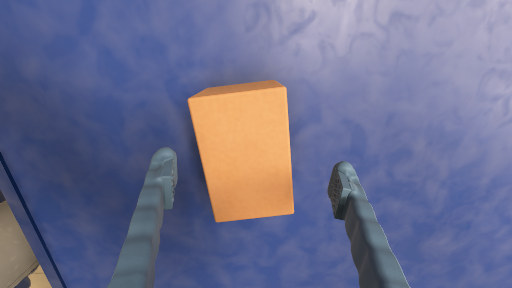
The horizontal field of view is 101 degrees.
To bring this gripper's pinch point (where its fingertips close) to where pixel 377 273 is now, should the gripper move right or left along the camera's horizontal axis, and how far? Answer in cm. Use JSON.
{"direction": "right", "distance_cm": 4.9}

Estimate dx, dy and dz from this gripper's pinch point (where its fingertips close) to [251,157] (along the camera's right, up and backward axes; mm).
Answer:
(-4, 9, -33)

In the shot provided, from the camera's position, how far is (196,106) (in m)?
0.19

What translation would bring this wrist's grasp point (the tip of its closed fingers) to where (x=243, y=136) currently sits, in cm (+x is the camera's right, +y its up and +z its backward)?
(-1.1, 3.0, -2.5)

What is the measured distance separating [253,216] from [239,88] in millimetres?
139

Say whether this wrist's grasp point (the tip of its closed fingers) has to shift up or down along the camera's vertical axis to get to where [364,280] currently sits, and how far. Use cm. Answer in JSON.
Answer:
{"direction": "down", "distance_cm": 3.8}

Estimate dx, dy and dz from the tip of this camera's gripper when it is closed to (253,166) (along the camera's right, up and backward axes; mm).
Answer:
(-2, 0, -37)

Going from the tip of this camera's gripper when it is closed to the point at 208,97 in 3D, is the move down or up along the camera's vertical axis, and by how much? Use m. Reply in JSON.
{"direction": "up", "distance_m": 0.064}

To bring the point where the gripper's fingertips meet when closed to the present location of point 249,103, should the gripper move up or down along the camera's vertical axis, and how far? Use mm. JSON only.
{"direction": "up", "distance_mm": 59}

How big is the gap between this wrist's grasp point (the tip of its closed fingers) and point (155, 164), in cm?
7.6

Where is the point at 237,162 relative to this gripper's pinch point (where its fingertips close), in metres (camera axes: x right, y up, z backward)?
(-0.018, 0.004, -0.035)

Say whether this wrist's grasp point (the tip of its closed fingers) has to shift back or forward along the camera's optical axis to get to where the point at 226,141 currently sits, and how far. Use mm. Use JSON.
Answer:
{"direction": "forward", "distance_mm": 27}

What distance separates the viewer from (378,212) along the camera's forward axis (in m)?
0.35

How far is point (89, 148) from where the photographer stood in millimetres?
296

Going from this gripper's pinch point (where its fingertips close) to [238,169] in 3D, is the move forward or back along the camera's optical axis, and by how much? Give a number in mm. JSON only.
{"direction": "forward", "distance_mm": 38}

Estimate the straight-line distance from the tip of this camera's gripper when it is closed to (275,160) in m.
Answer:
0.04

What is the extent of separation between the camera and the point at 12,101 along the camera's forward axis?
271 mm

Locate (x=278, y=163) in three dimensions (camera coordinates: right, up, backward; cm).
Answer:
(2.3, -2.0, -21.2)

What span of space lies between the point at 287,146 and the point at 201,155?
0.278ft

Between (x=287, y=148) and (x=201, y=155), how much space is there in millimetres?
85
